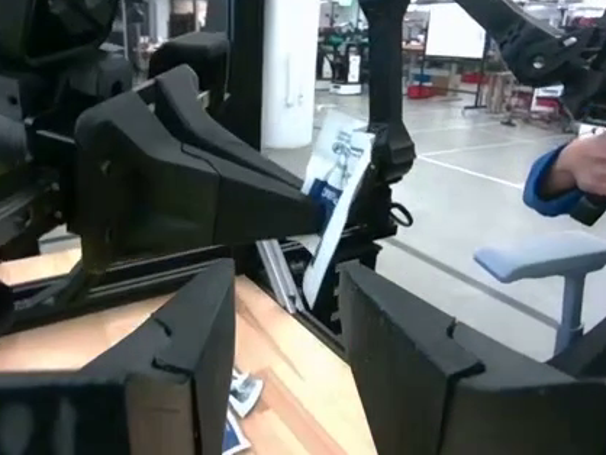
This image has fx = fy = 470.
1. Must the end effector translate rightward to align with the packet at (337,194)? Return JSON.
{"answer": true}
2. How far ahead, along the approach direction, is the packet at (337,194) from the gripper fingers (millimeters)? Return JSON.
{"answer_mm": 44}
